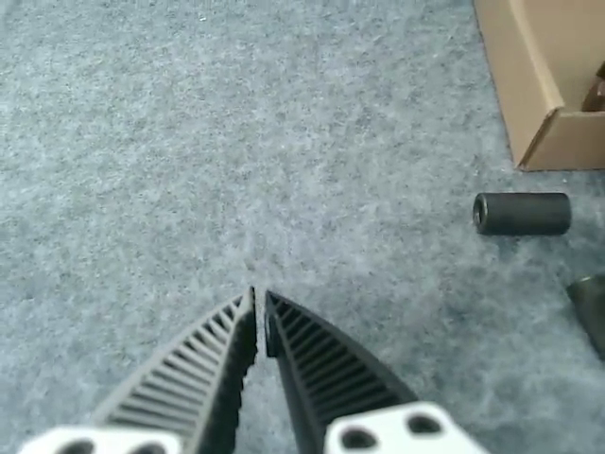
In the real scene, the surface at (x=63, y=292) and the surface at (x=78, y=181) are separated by 0.07 metres, point to point.
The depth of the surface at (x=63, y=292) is 0.21 metres.
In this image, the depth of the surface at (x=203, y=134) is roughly 0.24 metres.
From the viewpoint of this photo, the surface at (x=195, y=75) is 0.27 metres away.
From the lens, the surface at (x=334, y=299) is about 0.19 metres away.
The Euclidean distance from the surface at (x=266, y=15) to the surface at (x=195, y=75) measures 0.07 metres.
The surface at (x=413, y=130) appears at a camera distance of 0.23 metres.
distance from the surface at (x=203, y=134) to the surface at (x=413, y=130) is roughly 0.12 metres
